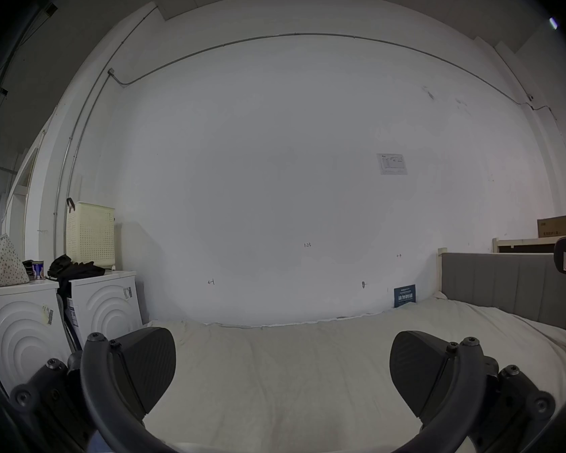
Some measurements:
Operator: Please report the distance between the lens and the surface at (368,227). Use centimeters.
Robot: 113.5 cm
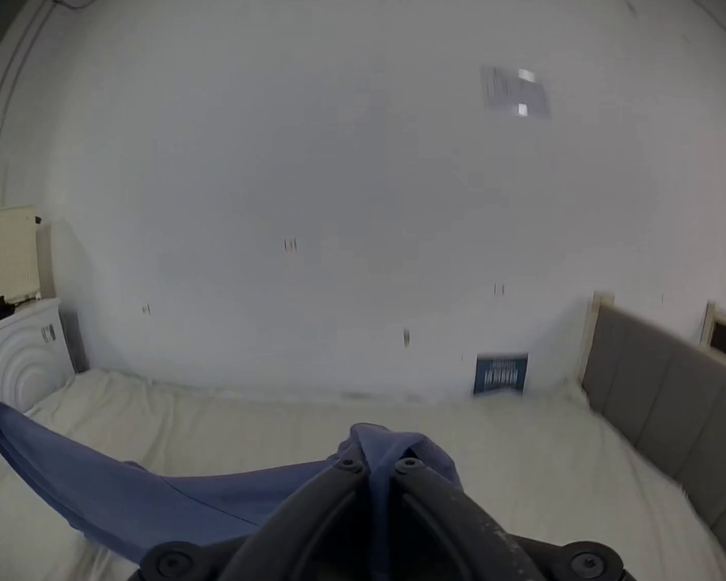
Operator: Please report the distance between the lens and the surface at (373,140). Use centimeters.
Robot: 74.3 cm
